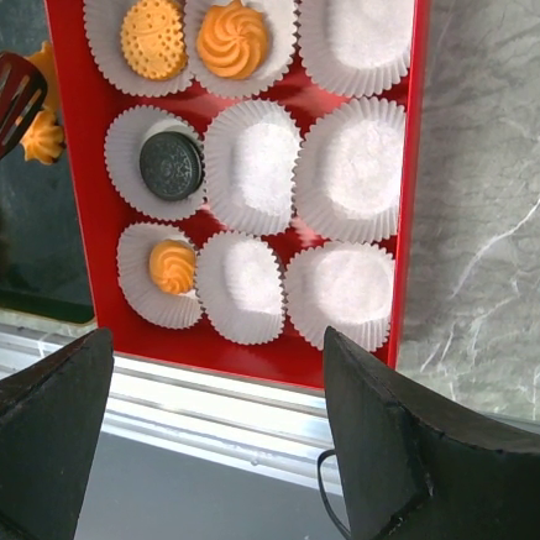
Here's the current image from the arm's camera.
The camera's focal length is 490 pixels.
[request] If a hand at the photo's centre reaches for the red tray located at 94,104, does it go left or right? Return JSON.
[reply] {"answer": "left"}
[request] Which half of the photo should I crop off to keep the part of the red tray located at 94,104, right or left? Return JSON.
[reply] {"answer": "right"}
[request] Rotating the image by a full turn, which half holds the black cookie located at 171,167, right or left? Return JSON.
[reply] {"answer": "left"}
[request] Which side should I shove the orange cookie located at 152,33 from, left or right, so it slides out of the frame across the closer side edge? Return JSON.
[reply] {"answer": "right"}
